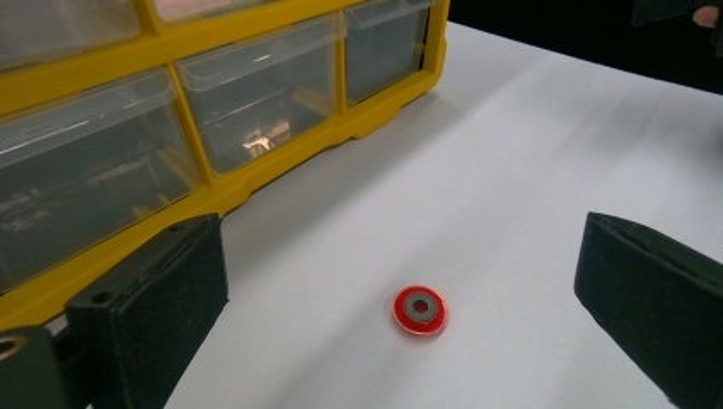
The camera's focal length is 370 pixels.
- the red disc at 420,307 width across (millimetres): 28
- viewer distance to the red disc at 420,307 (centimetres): 19.9
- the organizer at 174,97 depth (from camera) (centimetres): 18.5
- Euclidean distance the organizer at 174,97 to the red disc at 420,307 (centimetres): 16.7
